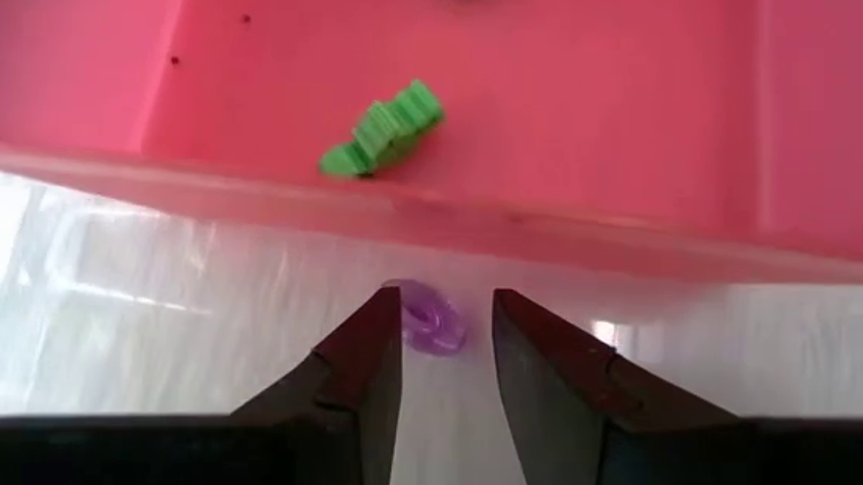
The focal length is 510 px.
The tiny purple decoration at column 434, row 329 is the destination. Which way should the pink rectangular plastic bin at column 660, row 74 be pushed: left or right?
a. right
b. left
b
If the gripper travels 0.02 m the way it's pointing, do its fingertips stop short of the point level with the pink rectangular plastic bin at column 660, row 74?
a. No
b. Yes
b
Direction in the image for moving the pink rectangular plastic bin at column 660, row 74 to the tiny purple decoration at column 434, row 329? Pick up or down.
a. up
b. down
b
